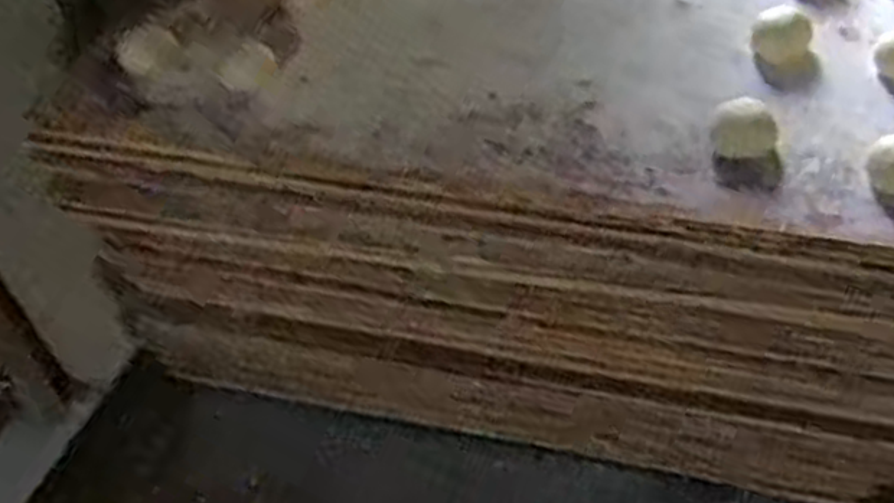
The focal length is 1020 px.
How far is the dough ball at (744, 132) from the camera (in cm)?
50.8
